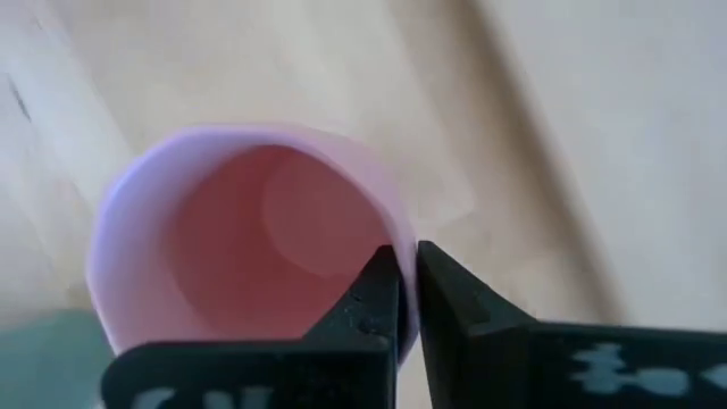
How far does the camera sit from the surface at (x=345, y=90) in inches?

9.3 in.

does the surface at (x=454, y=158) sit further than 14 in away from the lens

No.

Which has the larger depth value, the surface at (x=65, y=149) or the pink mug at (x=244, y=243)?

The surface at (x=65, y=149).

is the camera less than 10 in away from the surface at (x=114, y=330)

Yes.

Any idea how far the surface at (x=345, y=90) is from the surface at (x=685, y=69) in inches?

7.3 in.

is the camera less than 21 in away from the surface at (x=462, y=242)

Yes.

